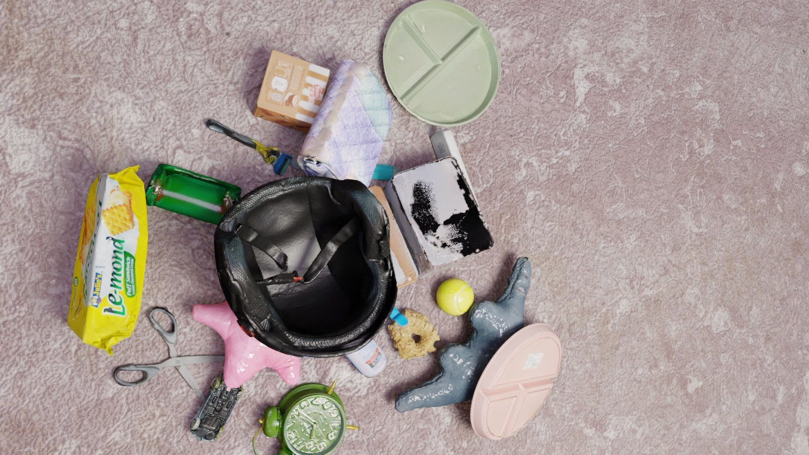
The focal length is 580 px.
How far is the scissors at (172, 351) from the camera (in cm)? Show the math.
Edge pixels: (165, 307), (119, 384)
True size parallel to the image plane ~ 13.8 cm
Size in the image = sqrt((165 - 119)**2 + (384 - 307)**2) = 90 px
Depth = focal length * true size / size in the image = 580 * 13.8 / 90 = 88.9 cm
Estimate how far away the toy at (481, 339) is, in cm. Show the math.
Edge pixels: (528, 258), (400, 412)
True size parallel to the image plane ~ 35.1 cm
Size in the image = sqrt((528 - 400)**2 + (412 - 258)**2) = 200 px
Depth = focal length * true size / size in the image = 580 * 35.1 / 200 = 101.8 cm
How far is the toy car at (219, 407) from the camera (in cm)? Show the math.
Edge pixels: (222, 375), (192, 433)
True size parallel to the image plane ~ 10.0 cm
Size in the image = sqrt((222 - 192)**2 + (433 - 375)**2) = 65 px
Depth = focal length * true size / size in the image = 580 * 10.0 / 65 = 89.2 cm
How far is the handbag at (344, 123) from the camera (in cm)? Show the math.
Edge pixels: (366, 65), (326, 177)
True size parallel to the image plane ~ 18.8 cm
Size in the image = sqrt((366 - 326)**2 + (177 - 65)**2) = 119 px
Depth = focal length * true size / size in the image = 580 * 18.8 / 119 = 91.6 cm
